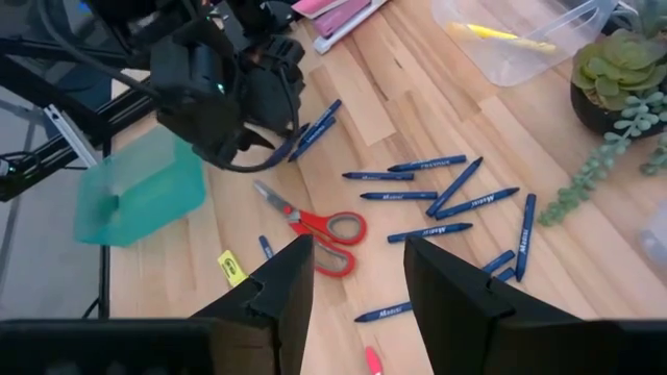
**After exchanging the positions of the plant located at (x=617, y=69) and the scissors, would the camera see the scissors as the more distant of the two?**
no

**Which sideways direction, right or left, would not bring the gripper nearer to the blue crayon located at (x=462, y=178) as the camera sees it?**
left

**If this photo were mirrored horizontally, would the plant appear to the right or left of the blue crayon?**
left

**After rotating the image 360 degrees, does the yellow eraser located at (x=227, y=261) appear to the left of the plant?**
yes

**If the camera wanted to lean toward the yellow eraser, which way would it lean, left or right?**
left

